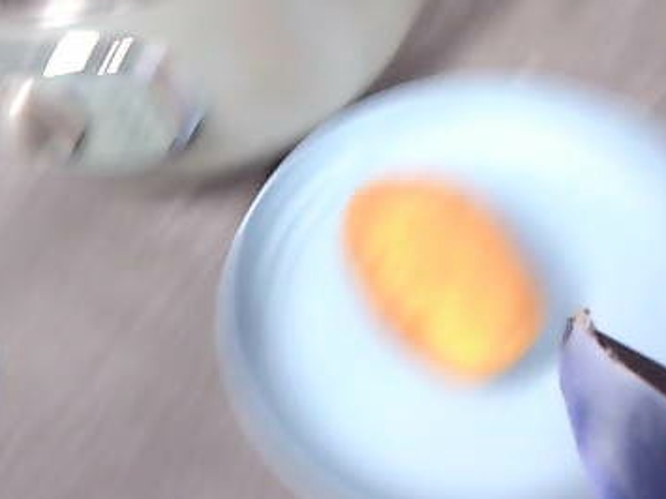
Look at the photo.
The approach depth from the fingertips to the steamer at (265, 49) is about 218 millimeters.
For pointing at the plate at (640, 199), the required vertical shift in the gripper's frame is down.
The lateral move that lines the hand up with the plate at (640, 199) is 149 millimeters to the right.
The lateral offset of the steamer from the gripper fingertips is 5 millimeters to the left.
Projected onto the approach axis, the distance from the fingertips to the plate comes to 207 millimeters.
